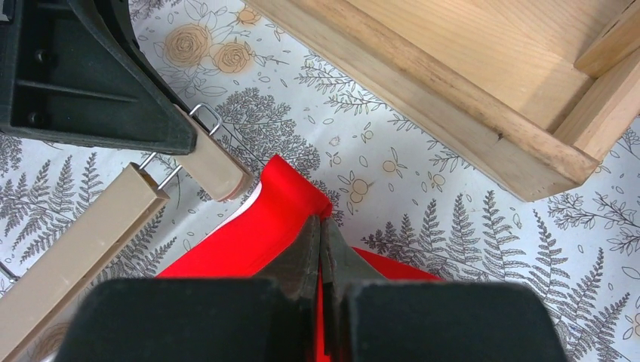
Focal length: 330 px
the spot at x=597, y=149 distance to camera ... 6.3 inches
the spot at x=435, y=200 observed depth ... 8.5 inches
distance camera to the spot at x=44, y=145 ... 9.9 inches
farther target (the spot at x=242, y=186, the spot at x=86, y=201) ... The spot at x=86, y=201
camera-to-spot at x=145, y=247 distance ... 8.9 inches
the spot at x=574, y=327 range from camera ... 7.5 inches
